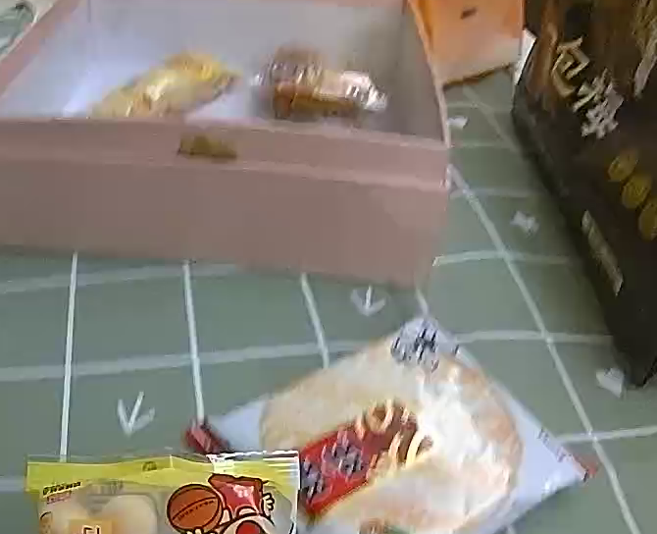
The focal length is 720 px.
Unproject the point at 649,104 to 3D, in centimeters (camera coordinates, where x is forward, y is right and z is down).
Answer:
(29.1, 14.0, -7.3)

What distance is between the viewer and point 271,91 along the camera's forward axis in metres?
0.41

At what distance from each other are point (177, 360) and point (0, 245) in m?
0.10

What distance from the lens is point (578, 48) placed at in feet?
1.17

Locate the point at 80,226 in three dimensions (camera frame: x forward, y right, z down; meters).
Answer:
(0.288, -0.100, -0.018)

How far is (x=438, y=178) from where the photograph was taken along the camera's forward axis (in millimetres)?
273

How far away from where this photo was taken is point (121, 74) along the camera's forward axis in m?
0.42

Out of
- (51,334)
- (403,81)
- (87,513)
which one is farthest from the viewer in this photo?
(403,81)

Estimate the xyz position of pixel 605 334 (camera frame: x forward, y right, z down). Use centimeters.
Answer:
(29.8, 11.9, 2.4)

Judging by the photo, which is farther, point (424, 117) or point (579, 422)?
point (424, 117)

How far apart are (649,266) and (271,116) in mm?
221

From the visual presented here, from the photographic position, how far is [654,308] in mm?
262

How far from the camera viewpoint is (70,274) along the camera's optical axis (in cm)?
28.7

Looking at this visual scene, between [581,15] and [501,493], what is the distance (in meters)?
0.27

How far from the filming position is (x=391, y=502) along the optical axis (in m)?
0.20

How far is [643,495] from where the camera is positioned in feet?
0.77

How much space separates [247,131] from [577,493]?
0.17 metres

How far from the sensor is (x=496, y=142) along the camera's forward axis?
0.41m

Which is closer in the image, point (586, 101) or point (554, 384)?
point (554, 384)

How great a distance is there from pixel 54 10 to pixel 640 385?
13.11 inches

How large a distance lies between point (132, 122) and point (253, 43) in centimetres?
19.2

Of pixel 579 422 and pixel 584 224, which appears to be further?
pixel 584 224

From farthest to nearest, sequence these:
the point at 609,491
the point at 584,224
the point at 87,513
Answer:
the point at 584,224 → the point at 609,491 → the point at 87,513
